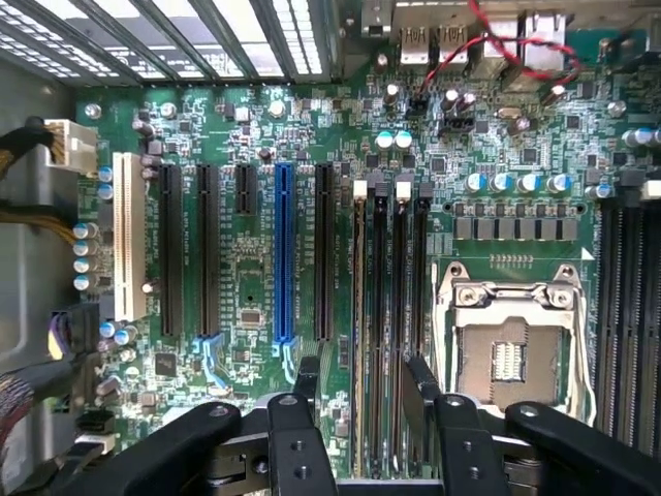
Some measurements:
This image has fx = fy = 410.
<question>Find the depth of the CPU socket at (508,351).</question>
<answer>207 millimetres</answer>
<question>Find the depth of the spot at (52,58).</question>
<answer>182 millimetres</answer>
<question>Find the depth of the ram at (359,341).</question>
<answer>212 millimetres</answer>
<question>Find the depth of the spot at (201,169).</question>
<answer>207 millimetres</answer>
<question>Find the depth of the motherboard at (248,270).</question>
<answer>216 millimetres</answer>
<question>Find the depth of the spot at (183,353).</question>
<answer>221 millimetres</answer>
